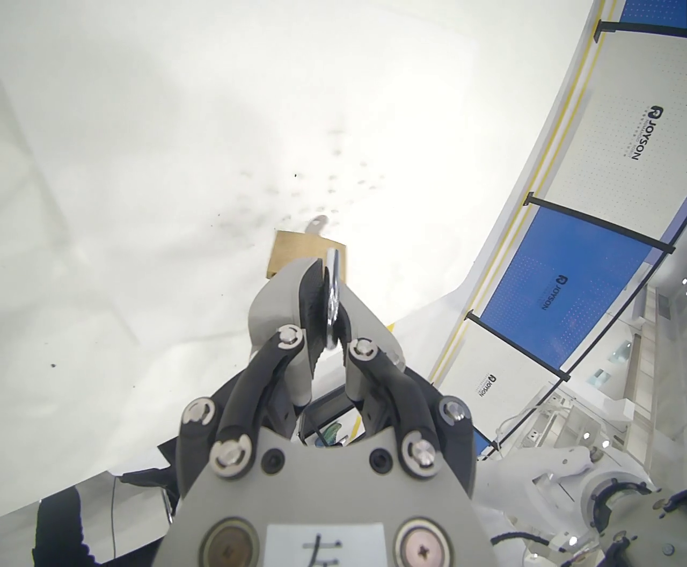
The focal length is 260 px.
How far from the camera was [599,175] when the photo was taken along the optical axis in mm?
1941

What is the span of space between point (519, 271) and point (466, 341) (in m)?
1.143

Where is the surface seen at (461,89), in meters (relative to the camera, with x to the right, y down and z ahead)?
(0.114, -0.175, 0.222)

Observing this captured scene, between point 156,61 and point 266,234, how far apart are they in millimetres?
107

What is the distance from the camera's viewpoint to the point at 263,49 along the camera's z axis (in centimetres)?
12.4

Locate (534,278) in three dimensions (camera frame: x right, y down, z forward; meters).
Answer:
(1.997, -0.048, 2.491)

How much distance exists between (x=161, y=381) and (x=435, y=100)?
327mm

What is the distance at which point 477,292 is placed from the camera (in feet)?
9.758

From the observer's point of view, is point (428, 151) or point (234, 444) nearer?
point (234, 444)

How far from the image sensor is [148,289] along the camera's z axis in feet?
0.513

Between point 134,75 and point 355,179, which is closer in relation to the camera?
point 134,75

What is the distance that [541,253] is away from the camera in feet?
7.891

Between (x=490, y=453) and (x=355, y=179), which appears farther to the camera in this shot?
(x=490, y=453)

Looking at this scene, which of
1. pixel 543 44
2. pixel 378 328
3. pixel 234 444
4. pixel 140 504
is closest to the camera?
pixel 234 444

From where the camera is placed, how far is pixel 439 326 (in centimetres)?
274.4

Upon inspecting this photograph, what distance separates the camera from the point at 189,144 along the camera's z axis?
128 mm

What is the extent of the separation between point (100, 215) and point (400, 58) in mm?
208

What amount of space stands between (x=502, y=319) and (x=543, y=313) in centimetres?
41.7

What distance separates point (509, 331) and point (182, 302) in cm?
339.7

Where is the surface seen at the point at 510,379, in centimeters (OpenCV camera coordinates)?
(208.6, 113.3, 295.9)

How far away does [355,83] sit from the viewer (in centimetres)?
16.2

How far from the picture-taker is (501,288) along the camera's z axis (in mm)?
2761

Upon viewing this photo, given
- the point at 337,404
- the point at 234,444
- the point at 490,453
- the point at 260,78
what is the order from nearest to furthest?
the point at 234,444 → the point at 260,78 → the point at 337,404 → the point at 490,453
